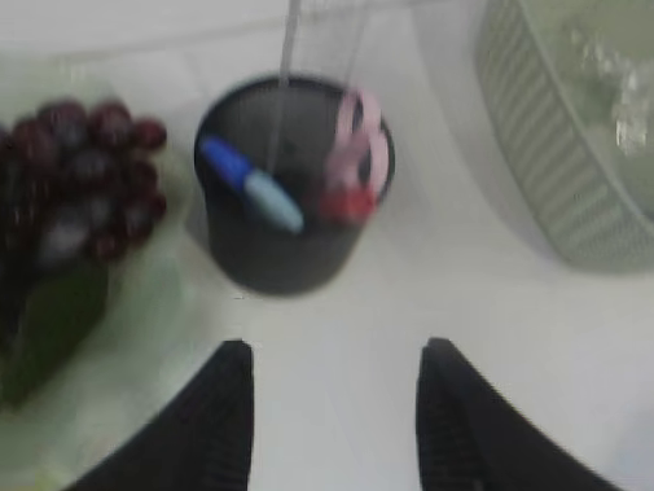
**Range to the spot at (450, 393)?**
About 9.7 centimeters

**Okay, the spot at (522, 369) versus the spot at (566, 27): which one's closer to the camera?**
The spot at (522, 369)

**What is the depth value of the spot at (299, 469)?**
About 31.1 centimeters

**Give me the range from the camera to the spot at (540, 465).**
About 7.9 centimeters

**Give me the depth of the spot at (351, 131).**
About 27.0 centimeters

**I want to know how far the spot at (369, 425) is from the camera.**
About 32.2 centimeters

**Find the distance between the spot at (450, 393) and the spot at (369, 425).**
About 23.5 centimeters

